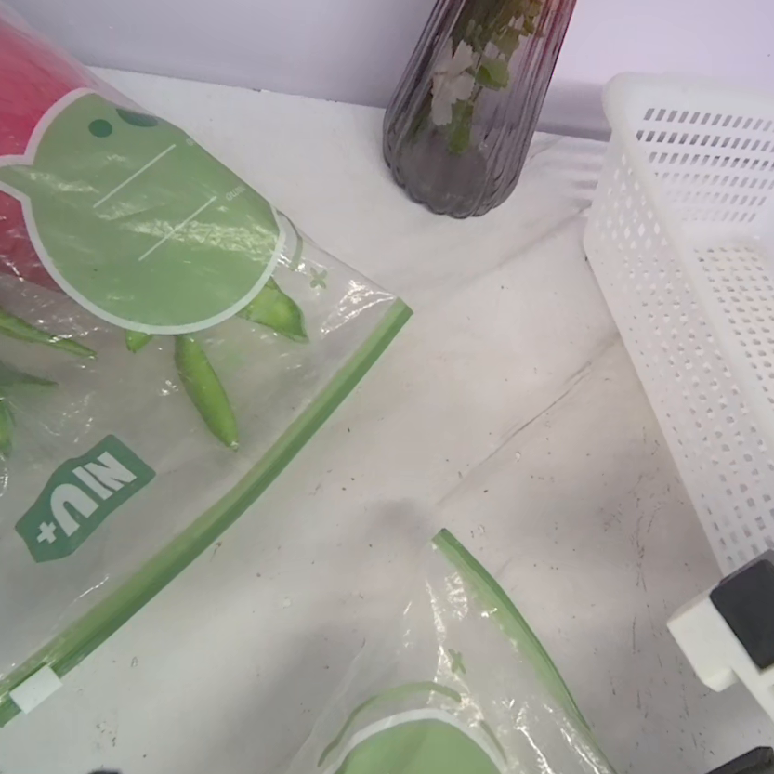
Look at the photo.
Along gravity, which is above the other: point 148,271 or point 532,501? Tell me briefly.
It's point 148,271.

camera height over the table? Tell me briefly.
The camera is at 31.2 centimeters.

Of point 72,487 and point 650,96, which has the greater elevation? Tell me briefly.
Point 650,96 is higher.

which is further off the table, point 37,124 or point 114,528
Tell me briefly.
Point 37,124 is higher.

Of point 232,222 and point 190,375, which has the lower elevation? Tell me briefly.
It's point 190,375.

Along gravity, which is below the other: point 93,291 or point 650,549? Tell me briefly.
It's point 650,549.

